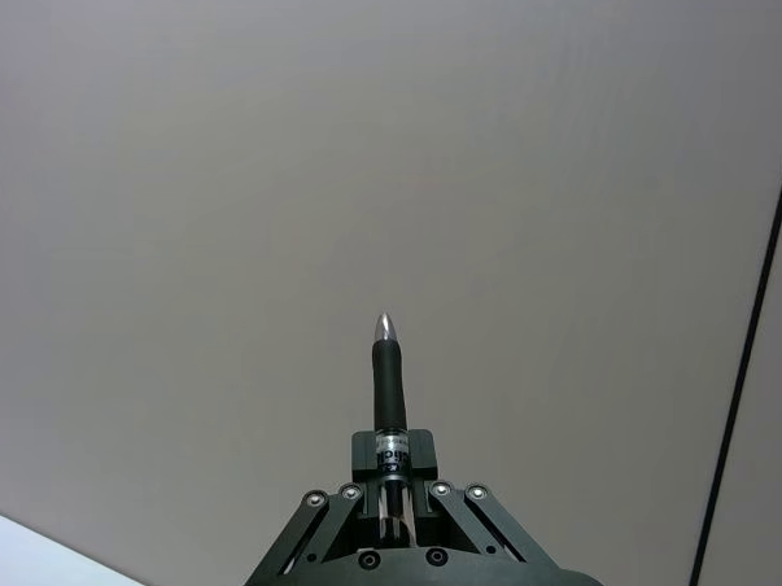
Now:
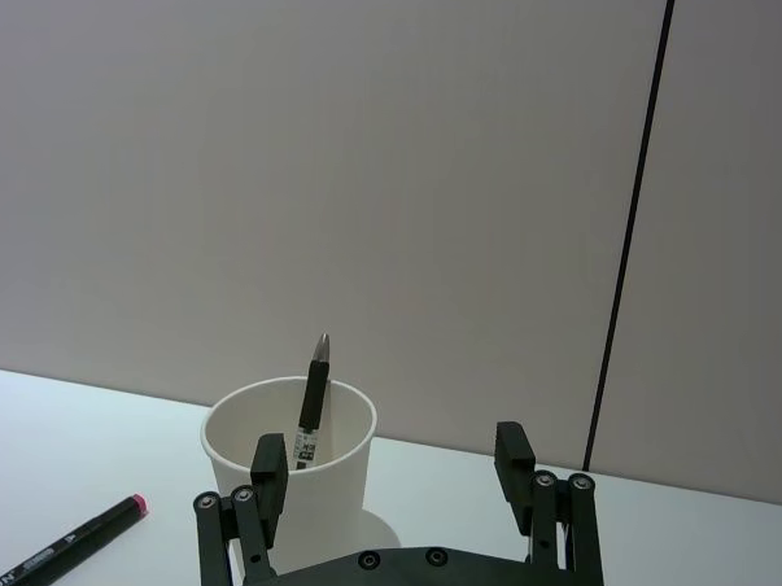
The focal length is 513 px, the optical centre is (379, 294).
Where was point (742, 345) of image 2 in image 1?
out of view
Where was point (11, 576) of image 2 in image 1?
out of view
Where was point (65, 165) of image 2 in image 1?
[121, 310]
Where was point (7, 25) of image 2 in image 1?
[113, 180]
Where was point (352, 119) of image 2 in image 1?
[417, 331]
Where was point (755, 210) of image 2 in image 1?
out of view
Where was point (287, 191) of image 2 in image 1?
[333, 387]
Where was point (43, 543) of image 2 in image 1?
out of view
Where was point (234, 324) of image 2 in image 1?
[241, 515]
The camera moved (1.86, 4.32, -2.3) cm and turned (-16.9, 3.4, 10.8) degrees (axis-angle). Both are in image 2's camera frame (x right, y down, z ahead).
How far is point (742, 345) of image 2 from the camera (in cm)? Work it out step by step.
In image 1: out of view, so can't triangulate
Depth ≈ 32.0 cm
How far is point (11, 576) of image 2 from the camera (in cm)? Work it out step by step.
In image 1: out of view, so can't triangulate
Depth ≈ 27.9 cm
